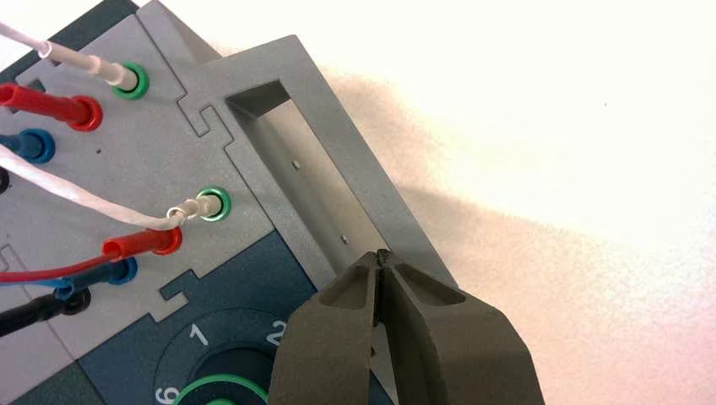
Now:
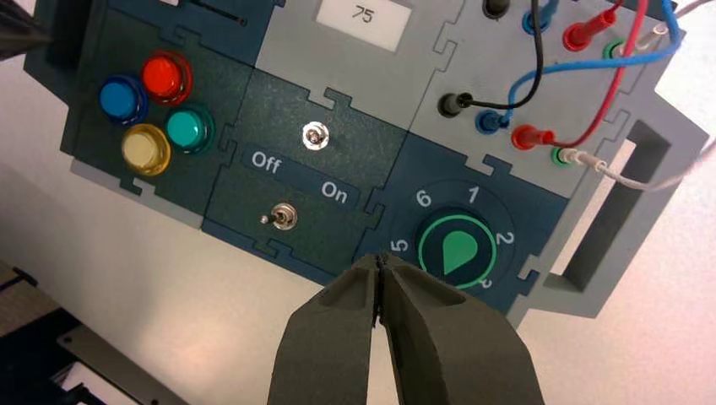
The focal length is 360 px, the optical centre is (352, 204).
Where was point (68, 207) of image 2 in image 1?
out of view
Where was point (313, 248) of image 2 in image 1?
out of view
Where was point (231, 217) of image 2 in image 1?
out of view
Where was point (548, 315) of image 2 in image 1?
out of view
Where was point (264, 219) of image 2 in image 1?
out of view
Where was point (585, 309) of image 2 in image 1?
out of view
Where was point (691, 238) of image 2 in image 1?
hidden
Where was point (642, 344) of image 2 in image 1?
out of view
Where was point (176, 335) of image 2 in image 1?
out of view
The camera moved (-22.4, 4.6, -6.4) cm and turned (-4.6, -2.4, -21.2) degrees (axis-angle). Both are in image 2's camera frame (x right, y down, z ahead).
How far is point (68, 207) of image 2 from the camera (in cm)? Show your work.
Match in image 1: out of view, so can't triangulate
Estimated depth ≈ 34.0 cm
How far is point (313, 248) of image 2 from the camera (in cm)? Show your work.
Match in image 1: out of view, so can't triangulate
Estimated depth ≈ 22.6 cm
